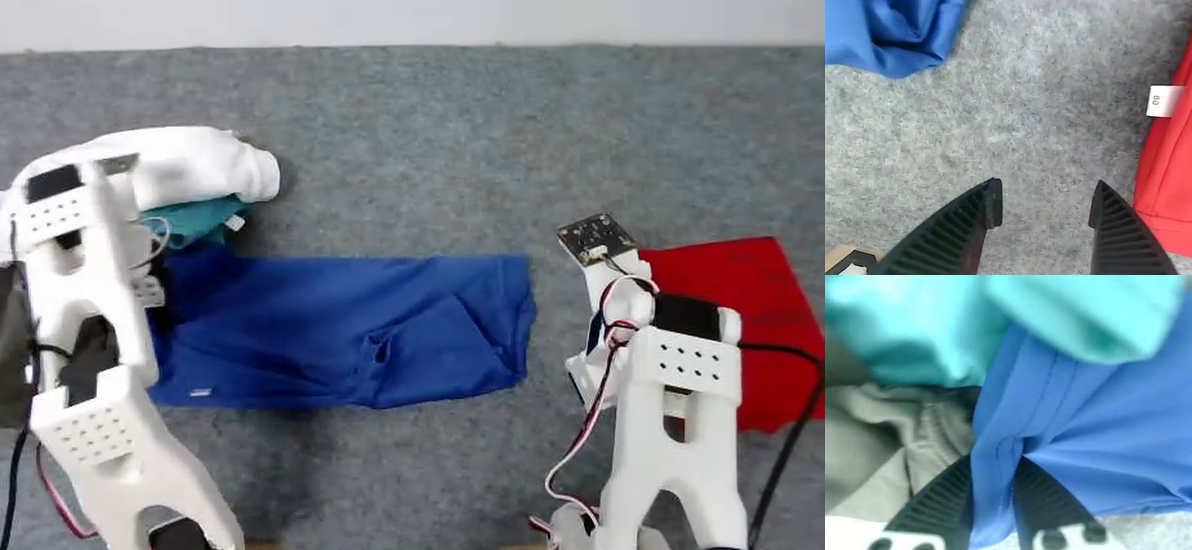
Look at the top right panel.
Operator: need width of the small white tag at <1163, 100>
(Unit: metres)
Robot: 0.013 meters
